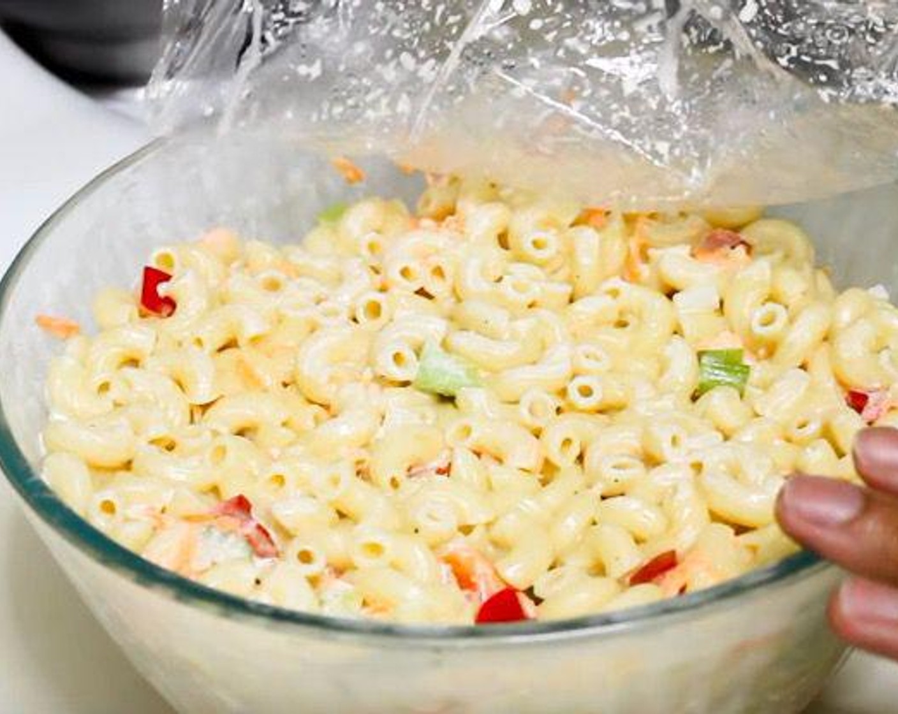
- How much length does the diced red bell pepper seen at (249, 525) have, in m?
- The longest side of the diced red bell pepper seen at (249, 525) is approximately 0.016 m.
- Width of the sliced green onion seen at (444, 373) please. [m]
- The true width of the sliced green onion seen at (444, 373) is 0.010 m.
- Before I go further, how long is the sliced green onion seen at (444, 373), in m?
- In the real world, the longest dimension of the sliced green onion seen at (444, 373) is about 0.015 m.
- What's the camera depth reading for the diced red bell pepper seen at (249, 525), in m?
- The distance between the camera and the diced red bell pepper seen at (249, 525) comes out to 0.523 m.
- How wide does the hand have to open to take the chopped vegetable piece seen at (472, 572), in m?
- The true width of the chopped vegetable piece seen at (472, 572) is 0.008 m.
